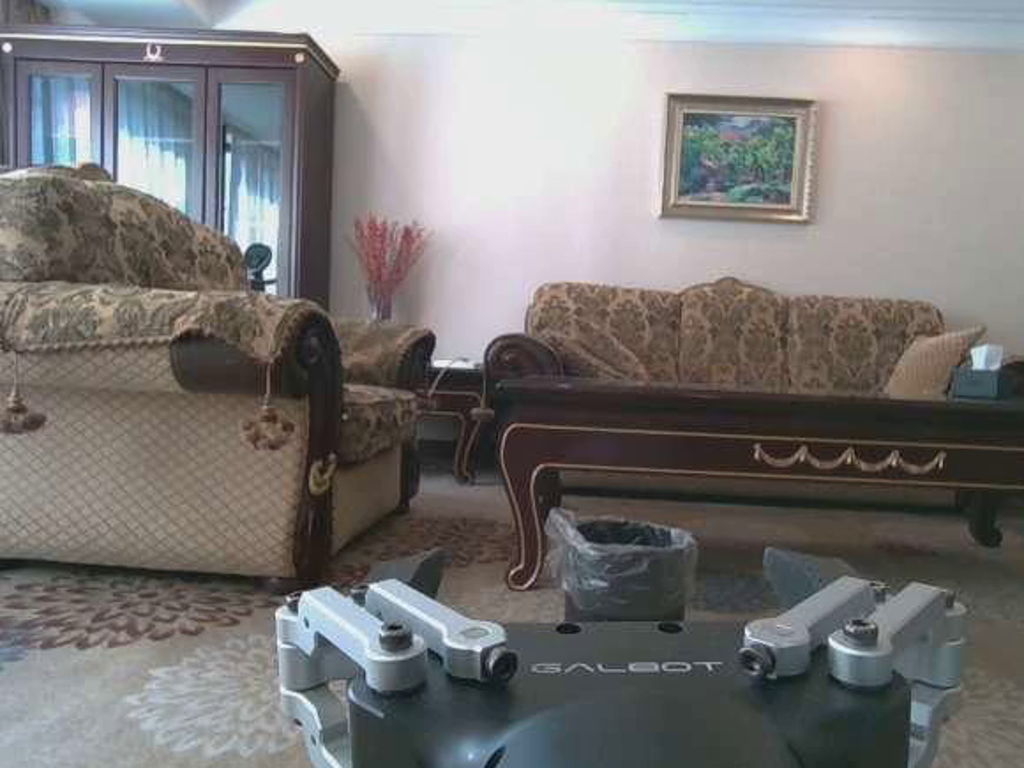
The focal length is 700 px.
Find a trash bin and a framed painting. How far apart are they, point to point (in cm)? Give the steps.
Trash bin: pixel (618, 569), depth ≈ 113.1 cm
Framed painting: pixel (738, 156), depth ≈ 363.2 cm
Difference in the image plane ≈ 176.7 cm
Depth difference = 363.2 - 113.1 = 250.1 cm
Total distance = √(difference in the image plane² + depth difference²) = √(176.7² + 250.1²) = 306.2 cm
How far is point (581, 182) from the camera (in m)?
3.68
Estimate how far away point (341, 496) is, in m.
1.76
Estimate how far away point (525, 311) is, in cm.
373.3
